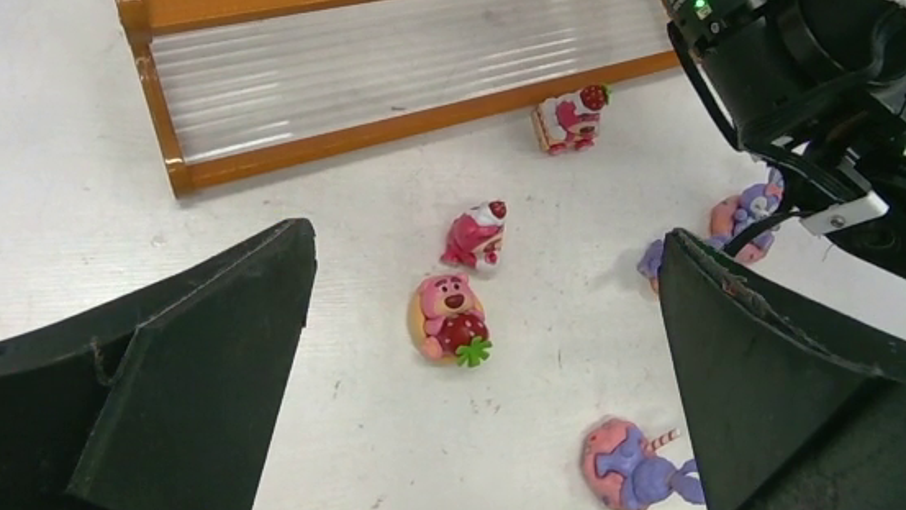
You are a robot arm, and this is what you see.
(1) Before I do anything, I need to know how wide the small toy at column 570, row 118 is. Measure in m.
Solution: Maybe 0.056 m.
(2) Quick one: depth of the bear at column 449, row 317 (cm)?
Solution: 43.2 cm from the camera.
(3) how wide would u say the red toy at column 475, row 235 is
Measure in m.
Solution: Looks like 0.039 m.
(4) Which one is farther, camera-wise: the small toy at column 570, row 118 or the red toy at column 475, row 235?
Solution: The small toy is more distant.
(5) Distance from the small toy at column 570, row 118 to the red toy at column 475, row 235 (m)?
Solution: The distance is about 0.131 m.
